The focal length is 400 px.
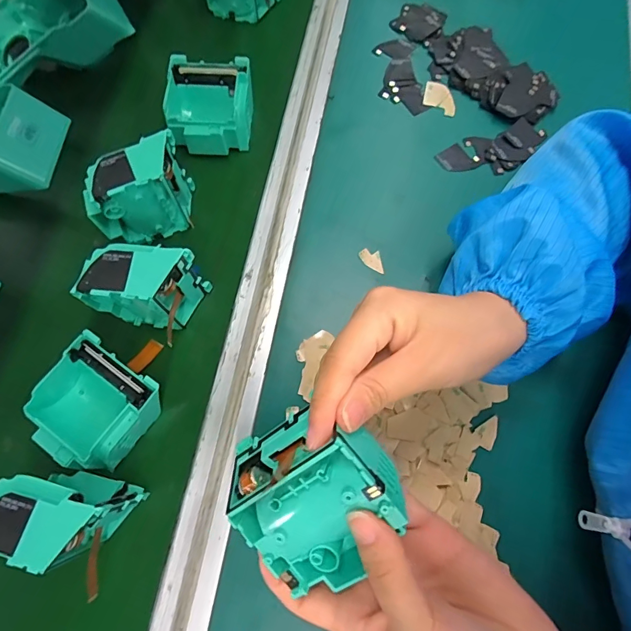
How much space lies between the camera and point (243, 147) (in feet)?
1.256

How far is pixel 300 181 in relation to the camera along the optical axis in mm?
374

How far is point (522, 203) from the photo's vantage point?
235 mm

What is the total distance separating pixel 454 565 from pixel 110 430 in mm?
228

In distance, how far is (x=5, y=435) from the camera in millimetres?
322

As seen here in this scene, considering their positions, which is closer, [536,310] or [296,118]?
[536,310]

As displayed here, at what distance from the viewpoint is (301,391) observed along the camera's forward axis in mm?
315

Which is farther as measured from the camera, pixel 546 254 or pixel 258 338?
pixel 258 338

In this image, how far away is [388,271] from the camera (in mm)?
347

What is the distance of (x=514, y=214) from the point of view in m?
0.234

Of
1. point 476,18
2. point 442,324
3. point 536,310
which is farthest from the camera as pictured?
point 476,18

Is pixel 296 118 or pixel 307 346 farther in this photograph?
pixel 296 118

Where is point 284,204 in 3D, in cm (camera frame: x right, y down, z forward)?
(-2.8, -10.0, 36.4)

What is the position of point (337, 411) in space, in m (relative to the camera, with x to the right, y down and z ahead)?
(0.010, 0.044, 0.185)

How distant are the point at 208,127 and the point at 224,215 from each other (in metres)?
0.076

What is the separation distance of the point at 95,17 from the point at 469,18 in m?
0.410

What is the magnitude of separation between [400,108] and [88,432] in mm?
395

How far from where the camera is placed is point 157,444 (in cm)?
30.8

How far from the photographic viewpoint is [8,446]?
31.5 centimetres

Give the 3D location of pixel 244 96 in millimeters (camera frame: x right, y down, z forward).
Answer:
(-65, -201, 371)

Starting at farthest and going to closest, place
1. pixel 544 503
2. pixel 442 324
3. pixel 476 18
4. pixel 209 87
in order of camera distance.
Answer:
1. pixel 476 18
2. pixel 209 87
3. pixel 544 503
4. pixel 442 324

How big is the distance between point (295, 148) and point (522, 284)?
0.254 meters

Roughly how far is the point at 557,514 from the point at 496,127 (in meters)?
0.342
